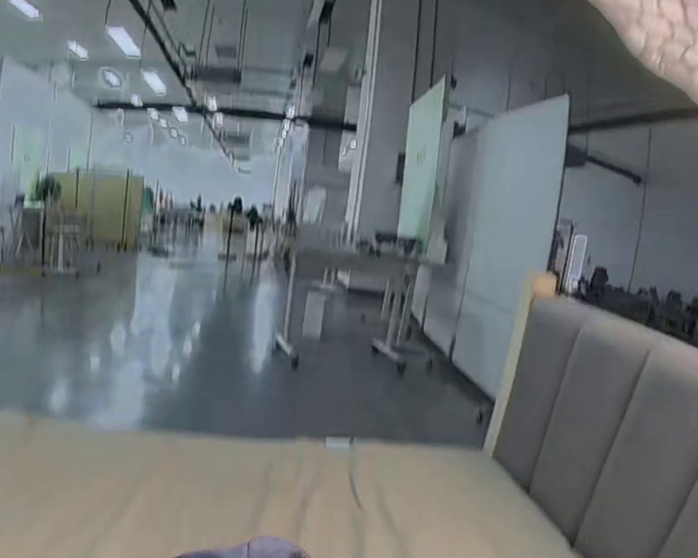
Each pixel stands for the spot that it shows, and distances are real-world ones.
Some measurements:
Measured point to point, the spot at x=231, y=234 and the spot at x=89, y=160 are 2.54m apart.
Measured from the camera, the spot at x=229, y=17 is 6.90m away.
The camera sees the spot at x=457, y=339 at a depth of 3.46m.
